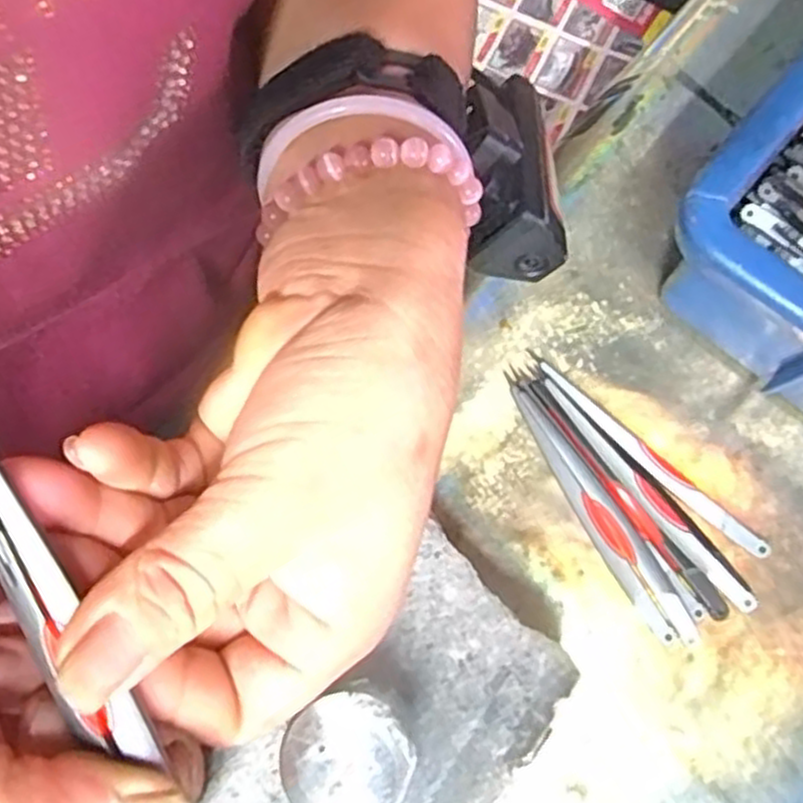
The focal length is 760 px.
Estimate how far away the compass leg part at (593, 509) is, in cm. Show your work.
Opposite edges: (507, 376), (679, 637)
True span ~ 11.1 cm
Span in pixels = sqrt((679 - 507)**2 + (637 - 376)**2) = 313 px
Depth = focal length * true span / span in pixels = 760 * 11.1 / 313 = 27.0 cm
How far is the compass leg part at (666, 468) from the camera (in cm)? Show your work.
Opposite edges: (534, 366), (766, 557)
True span ~ 10.9 cm
Span in pixels = sqrt((766 - 534)**2 + (557 - 366)**2) = 301 px
Depth = focal length * true span / span in pixels = 760 * 10.9 / 301 = 27.5 cm
